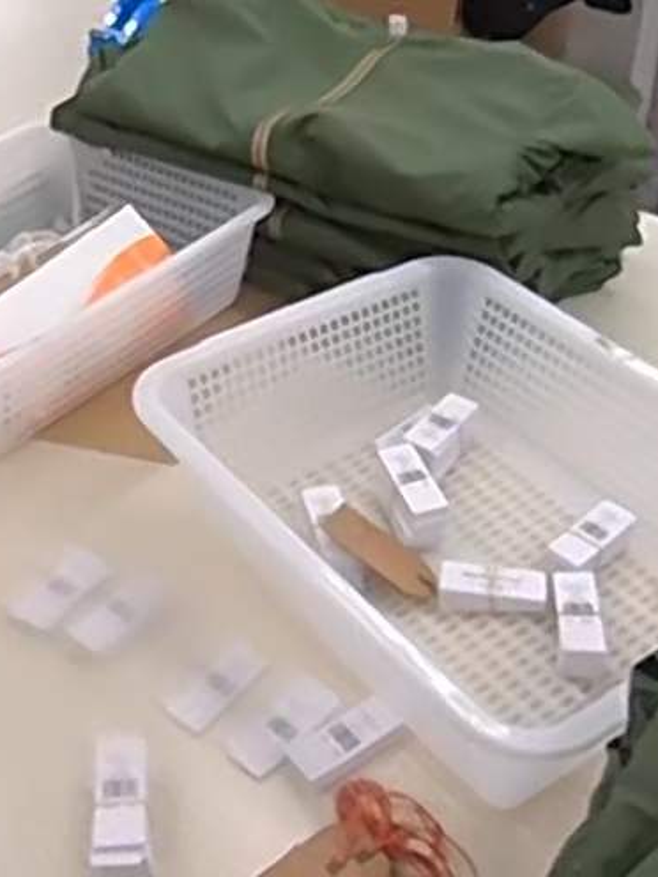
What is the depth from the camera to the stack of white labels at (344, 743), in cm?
85.3
